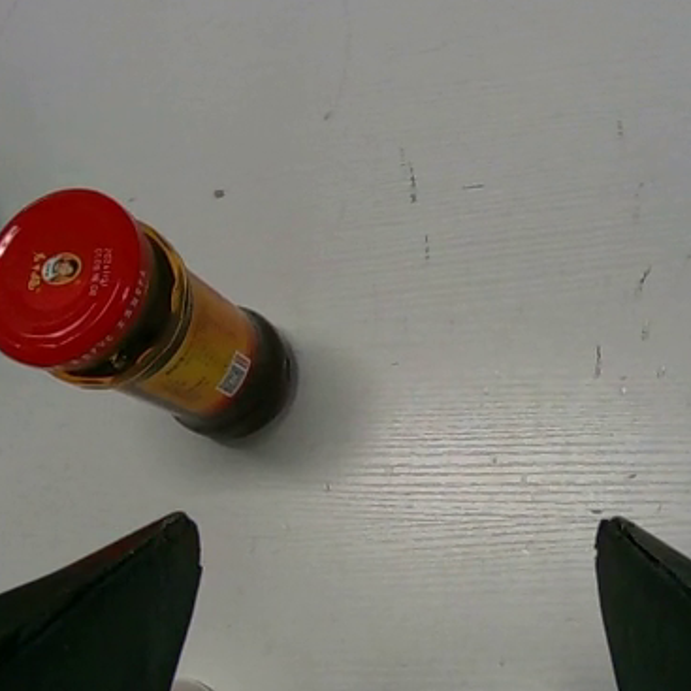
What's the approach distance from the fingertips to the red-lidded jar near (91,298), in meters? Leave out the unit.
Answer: 0.113
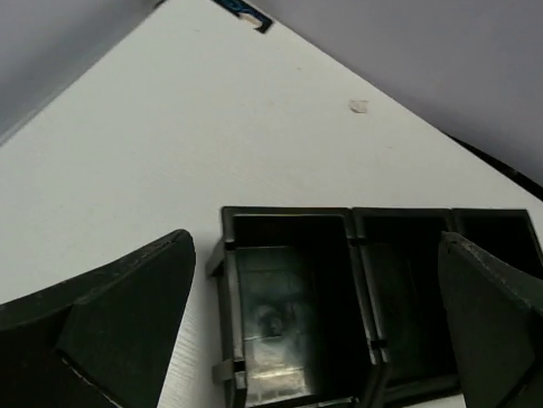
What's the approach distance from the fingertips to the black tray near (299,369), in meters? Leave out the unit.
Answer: 0.047
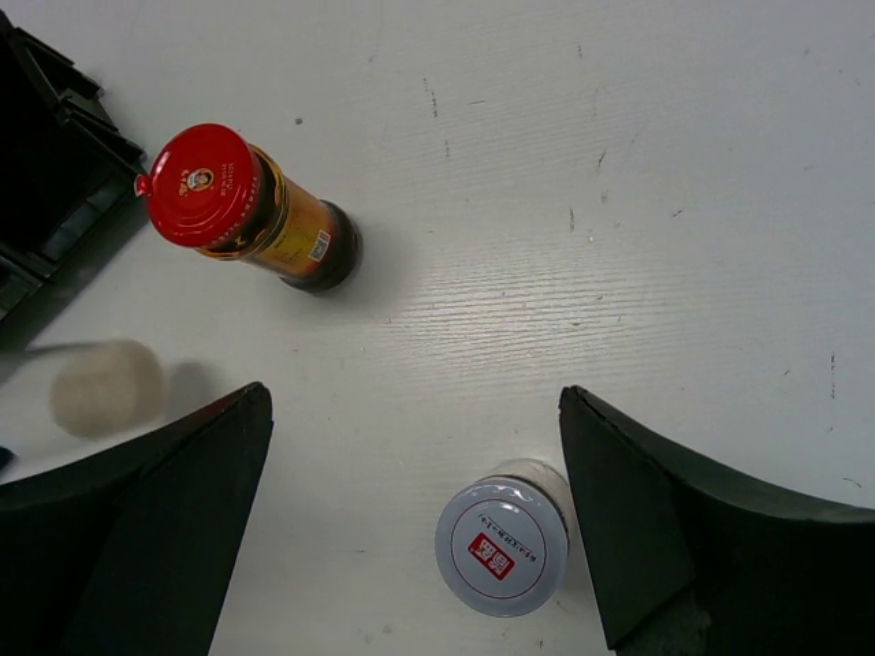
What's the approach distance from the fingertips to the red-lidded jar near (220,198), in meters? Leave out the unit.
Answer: 0.138
